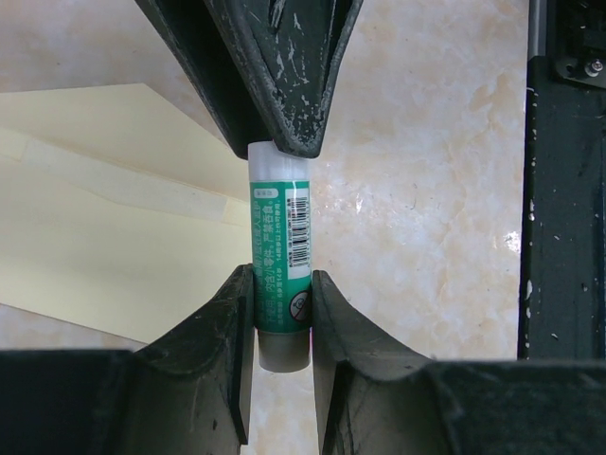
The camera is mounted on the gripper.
Find the distance between pixel (378, 157) and the green glue stick at (281, 246). Reply in plain English.
=> ~0.214 m
What margin of depth does pixel (245, 192) have over pixel (249, 309)? Reply in plain English.
=> Just about 0.177 m.
What's the straight distance from pixel (249, 309) over to pixel (58, 347)? Reply in plain English.
=> About 0.200 m apart.
Depth estimate for the green glue stick at (281, 246), please. Reply in plain English.
=> I'd estimate 0.126 m.
How far apart, point to point, are pixel (20, 312) and pixel (102, 172)? Reply in plain English.
=> My estimate is 0.103 m.
Please report the distance between the lens and pixel (20, 312). Reply in plain English.
=> Its depth is about 0.248 m.
Tell me if pixel (378, 157) is farther away than pixel (102, 172). (Y/N)
=> Y
What's the range from the camera to pixel (58, 347)? Reply in plain English.
=> 0.249 m or so.
